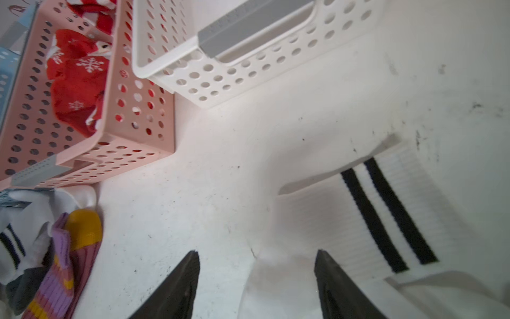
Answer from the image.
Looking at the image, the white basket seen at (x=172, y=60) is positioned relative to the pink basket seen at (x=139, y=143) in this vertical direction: up.
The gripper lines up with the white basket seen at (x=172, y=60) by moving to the left.
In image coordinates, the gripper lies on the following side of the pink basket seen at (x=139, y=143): right.
